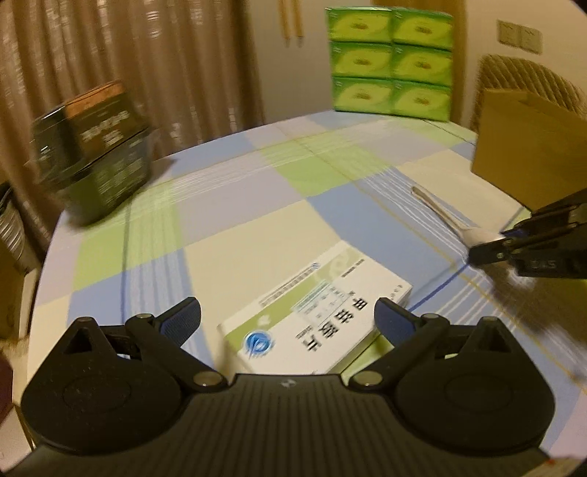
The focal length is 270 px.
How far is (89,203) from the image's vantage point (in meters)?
0.293

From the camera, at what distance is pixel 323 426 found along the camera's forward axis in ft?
0.148

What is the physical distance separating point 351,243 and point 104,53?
1.264 m

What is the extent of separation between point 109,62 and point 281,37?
0.738m

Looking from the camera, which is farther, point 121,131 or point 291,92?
point 291,92

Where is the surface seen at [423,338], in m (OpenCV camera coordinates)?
(0.044, 0.034, 0.077)

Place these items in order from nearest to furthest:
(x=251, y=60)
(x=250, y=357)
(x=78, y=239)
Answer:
(x=250, y=357), (x=78, y=239), (x=251, y=60)

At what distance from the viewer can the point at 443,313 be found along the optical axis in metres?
0.177

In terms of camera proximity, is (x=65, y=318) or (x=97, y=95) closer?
(x=65, y=318)

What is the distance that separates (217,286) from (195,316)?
3.80 inches

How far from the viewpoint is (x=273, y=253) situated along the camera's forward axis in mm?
245

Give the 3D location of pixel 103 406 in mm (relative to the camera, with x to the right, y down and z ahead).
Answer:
(-42, 39, 42)

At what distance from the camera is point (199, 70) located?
1052 millimetres

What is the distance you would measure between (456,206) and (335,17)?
443 millimetres

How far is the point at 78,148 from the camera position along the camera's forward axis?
0.818 ft

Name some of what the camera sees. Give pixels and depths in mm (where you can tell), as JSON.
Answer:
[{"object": "dark tub", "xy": [95, 154], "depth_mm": 272}, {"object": "desk", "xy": [239, 206], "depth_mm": 309}, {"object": "brown cardboard box", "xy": [528, 147]}, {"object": "white spoon", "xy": [440, 211], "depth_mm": 265}]

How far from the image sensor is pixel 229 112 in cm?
123.9

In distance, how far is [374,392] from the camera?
5.7 centimetres
